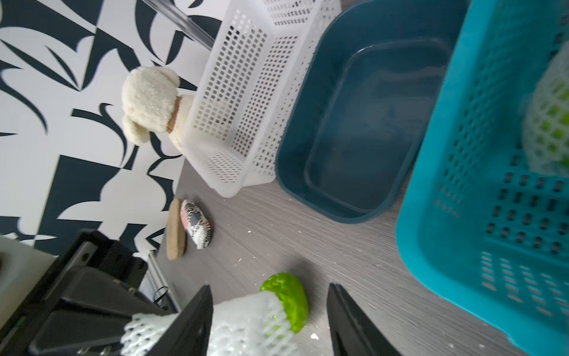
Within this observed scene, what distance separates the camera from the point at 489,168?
190mm

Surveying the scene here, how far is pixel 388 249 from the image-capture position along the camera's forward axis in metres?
0.237

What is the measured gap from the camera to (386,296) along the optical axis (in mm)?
229

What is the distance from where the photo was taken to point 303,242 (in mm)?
317

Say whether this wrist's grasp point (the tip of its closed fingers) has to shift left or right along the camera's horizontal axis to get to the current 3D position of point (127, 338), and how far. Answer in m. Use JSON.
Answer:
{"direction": "left", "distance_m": 0.092}

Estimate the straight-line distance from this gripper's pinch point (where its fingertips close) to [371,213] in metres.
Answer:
0.137

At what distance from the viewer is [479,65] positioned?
0.136m

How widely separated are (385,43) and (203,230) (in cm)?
47.0

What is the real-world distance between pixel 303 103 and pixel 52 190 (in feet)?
2.291

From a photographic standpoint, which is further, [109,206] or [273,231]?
[109,206]

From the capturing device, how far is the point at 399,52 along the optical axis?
10.48 inches

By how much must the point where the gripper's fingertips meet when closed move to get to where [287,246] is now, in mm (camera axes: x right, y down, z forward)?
(22, 56, 241)

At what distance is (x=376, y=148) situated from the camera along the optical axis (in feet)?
0.865

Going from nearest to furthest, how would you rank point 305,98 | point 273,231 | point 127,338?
point 127,338 → point 305,98 → point 273,231

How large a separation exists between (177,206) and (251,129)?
0.319 meters

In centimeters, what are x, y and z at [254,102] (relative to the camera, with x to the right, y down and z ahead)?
(-4.7, -16.4, 45.8)

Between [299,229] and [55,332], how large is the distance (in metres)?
0.271

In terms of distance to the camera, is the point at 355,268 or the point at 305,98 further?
the point at 305,98

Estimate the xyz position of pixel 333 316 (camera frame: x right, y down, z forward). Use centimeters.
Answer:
(2.7, 5.8, 9.0)

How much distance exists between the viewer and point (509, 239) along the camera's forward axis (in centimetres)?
17.4

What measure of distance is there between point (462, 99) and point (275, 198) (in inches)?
11.34

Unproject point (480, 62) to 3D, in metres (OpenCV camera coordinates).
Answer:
(0.141, -0.074, 0.136)

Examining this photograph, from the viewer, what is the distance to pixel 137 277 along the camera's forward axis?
0.614 ft

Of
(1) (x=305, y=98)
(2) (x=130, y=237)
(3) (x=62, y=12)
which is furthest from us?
(2) (x=130, y=237)

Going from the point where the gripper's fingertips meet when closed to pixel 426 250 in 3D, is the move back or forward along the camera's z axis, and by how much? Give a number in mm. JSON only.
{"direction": "forward", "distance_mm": 40}

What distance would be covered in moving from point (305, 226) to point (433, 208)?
0.641 feet
